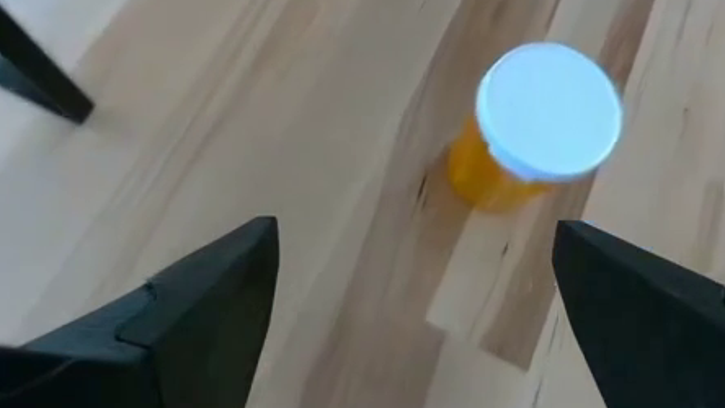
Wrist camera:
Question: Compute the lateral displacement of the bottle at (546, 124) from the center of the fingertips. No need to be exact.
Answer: 4 cm right

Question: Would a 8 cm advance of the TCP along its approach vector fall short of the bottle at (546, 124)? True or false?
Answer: False

